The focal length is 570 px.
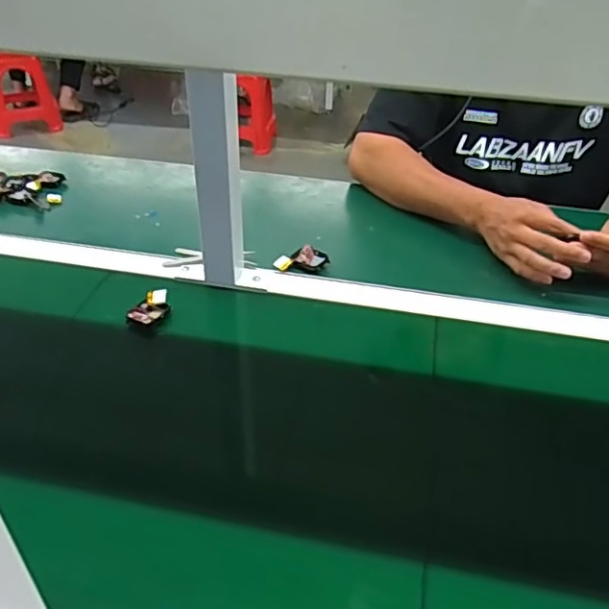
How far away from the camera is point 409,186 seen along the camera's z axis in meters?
0.827

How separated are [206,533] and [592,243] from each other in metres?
0.533

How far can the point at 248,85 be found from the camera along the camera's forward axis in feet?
8.778

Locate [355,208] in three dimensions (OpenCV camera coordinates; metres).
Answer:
(0.079, -0.147, 0.883)

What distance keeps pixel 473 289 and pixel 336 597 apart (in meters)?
0.444

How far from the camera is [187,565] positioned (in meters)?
0.407

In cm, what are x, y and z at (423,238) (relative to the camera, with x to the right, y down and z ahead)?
(17.1, -9.5, 82.9)

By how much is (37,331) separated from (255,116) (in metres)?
2.448

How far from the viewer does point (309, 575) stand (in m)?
0.413

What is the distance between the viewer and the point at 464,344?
103.6 centimetres

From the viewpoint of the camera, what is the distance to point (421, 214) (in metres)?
0.870

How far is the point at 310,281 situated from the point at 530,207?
0.285 metres

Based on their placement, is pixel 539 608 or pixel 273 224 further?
pixel 273 224

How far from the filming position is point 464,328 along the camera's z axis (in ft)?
3.379

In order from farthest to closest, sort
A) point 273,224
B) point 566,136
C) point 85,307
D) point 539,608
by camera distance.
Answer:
point 566,136 > point 273,224 > point 85,307 > point 539,608

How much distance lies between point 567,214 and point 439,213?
167 millimetres

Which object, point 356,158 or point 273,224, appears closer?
point 273,224

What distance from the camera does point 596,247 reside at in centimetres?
66.5

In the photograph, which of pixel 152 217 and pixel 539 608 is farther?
pixel 152 217

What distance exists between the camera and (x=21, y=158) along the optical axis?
971mm

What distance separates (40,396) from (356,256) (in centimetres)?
44.2

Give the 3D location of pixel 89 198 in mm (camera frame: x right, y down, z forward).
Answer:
(-327, -162, 876)

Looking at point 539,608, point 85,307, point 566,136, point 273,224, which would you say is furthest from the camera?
point 566,136
